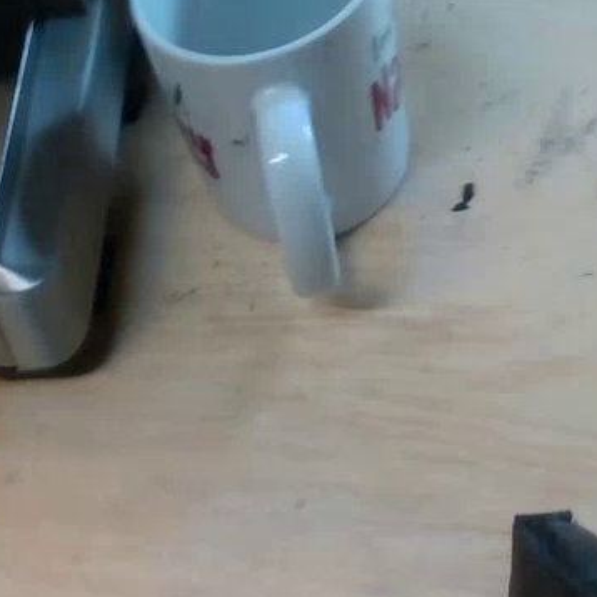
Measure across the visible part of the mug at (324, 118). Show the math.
True size ≈ 7.8 cm
Edges: (184, 134), (404, 109)
Apparent size = √((404 − 184)² + (134 − 109)²) = 221 px
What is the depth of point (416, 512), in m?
0.324
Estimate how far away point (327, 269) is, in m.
0.328
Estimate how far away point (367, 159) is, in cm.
35.4
